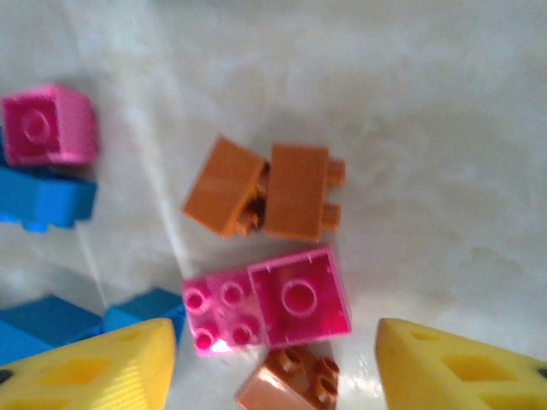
Leave the leftmost of the two items and take the other. Which one gets taken, the pink lego at 49,130 or the orange brick at 223,200?
=> the orange brick
The arm nudges the orange brick at 223,200 directly toward the blue brick at 46,324. In which image direction does the orange brick at 223,200 move, left or right?
=> left
If a scanner moves across this frame left to right, which of the orange lego at 293,380 or the pink lego at 49,130 gets scanned earlier?
=> the pink lego
In a swap of the orange lego at 293,380 and the blue brick at 46,324, is the blue brick at 46,324's trip across the image toward the right or left?
=> right
